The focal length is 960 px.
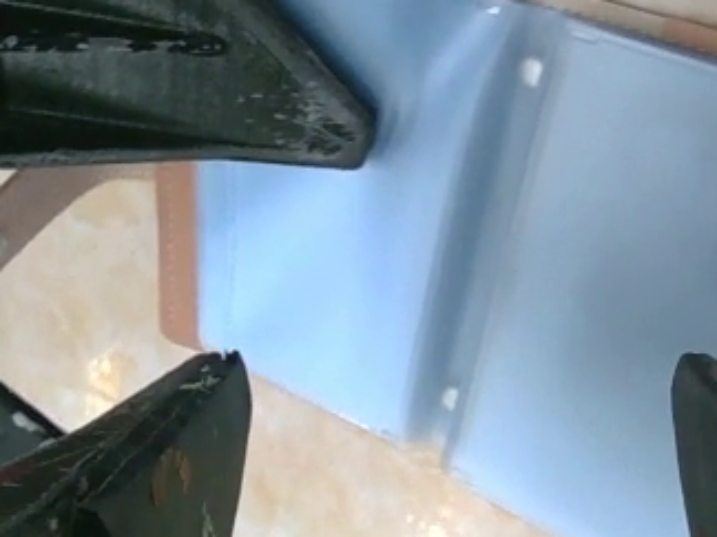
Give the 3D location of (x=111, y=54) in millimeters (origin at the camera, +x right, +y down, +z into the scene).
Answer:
(-43, -38, 175)

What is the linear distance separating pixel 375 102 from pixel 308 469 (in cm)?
10.4

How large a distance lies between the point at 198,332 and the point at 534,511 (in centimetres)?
9.0

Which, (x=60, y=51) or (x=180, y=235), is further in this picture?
(x=180, y=235)

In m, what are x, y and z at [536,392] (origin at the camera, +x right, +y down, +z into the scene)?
(0.036, 0.025, 0.189)

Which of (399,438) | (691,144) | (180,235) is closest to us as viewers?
(691,144)

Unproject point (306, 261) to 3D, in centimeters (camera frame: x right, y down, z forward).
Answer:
(-1.0, -0.2, 21.1)

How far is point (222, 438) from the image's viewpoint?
14.2 centimetres

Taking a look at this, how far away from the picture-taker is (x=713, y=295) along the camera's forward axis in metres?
0.16

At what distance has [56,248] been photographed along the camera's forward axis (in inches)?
12.12

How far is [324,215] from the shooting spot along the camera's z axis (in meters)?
0.20

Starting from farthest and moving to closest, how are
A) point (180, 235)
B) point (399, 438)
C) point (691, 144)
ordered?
point (180, 235) → point (399, 438) → point (691, 144)

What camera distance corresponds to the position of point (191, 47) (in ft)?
0.57

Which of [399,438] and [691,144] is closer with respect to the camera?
[691,144]

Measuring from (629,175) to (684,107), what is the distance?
0.02 m

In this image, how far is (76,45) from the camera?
0.558 feet

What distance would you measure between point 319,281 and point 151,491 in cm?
10.2

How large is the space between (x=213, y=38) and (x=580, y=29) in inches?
2.60

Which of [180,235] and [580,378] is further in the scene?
[180,235]

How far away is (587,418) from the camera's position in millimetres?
182

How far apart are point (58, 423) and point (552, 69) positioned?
0.22 meters

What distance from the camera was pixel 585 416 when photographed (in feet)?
0.60

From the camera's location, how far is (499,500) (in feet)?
0.67
